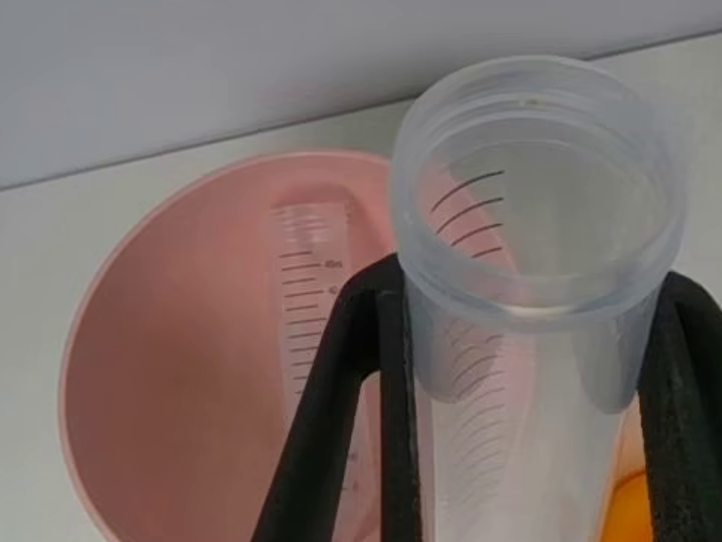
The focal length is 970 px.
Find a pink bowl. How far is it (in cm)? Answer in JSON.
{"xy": [173, 371], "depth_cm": 34.8}
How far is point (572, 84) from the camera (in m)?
0.116
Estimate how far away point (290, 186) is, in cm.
33.4
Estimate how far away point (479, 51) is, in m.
0.397
